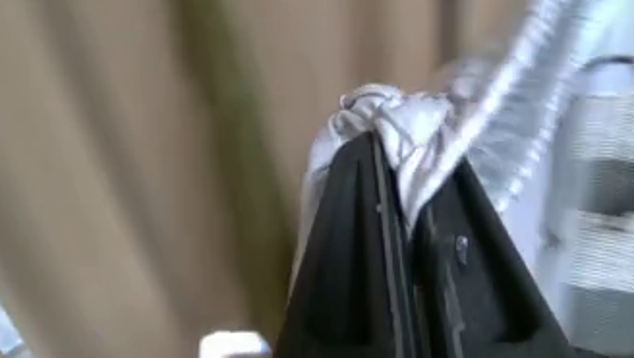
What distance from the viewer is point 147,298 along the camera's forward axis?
3.122 ft

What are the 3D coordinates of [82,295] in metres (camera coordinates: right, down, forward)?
(-0.321, 0.158, 0.878)

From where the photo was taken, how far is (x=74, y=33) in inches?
27.93

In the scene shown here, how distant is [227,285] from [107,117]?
38.1 centimetres

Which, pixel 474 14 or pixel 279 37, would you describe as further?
pixel 474 14

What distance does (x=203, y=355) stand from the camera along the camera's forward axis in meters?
1.102

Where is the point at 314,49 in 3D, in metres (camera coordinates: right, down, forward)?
(-0.004, -0.189, 0.918)

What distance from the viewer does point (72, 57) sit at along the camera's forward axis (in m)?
0.722

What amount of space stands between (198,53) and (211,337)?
0.517m

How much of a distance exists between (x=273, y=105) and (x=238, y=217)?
0.192 metres

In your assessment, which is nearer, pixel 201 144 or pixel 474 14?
pixel 201 144

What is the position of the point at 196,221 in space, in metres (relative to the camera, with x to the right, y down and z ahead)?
(-0.178, 0.062, 0.942)

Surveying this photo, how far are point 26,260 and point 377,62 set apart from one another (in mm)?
582

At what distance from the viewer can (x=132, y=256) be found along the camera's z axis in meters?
0.899

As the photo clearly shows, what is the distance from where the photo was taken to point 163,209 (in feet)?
2.944

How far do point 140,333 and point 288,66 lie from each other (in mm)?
463

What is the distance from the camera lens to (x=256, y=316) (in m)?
1.128

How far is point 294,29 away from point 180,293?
440 millimetres

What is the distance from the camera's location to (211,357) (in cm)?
112.0

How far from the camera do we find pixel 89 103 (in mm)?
758
